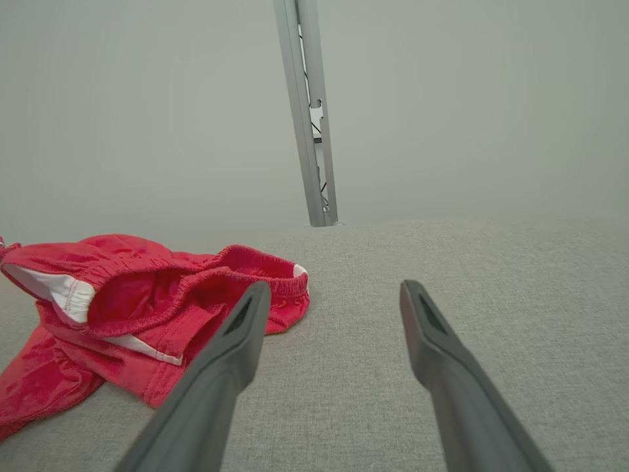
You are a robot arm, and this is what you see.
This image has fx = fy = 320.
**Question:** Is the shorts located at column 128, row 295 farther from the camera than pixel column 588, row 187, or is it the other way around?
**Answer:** pixel column 588, row 187

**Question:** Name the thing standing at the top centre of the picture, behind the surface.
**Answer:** A grey metal post

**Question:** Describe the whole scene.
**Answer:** A crumpled red garment with white trim lies on the left of a grey, fabric-like surface. Two dark gripper fingers reach in from the bottom edge, and a grey metal post stands in the background against a plain, pale grey backdrop.

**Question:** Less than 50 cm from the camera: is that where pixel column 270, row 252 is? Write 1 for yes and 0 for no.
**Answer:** 1

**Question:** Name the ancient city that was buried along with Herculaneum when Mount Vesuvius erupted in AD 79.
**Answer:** Pompeii

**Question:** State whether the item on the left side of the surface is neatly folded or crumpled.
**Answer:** Crumpled

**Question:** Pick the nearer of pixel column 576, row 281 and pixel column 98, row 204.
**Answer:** pixel column 576, row 281

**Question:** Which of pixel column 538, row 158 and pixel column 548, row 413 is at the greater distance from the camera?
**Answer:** pixel column 538, row 158

